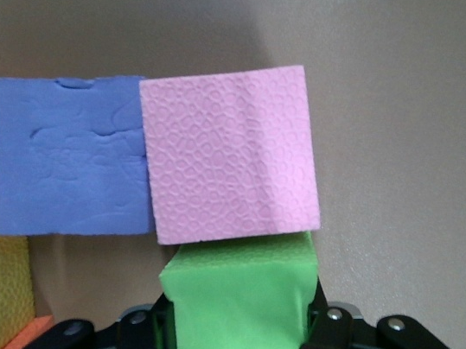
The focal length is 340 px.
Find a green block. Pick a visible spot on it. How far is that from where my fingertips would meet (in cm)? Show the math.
Where the fingertips would meet: pixel (247, 282), depth ≈ 16.4 cm
Green block: pixel (241, 293), depth ≈ 12.0 cm
Ahead = object depth - fingertip depth = 12.0 - 16.4 = -4.4 cm
Right of the fingertips ≈ 0.1 cm
Down from the fingertips ≈ -1.2 cm
Total distance = √(ahead² + right² + down²) = √((-4.4)² + 0.1² + (-1.2)²) = 4.6 cm
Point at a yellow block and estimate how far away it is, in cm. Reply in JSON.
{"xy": [12, 304], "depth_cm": 16.2}
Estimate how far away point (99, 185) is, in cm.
12.5
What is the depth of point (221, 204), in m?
0.122
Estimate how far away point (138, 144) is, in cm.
12.5
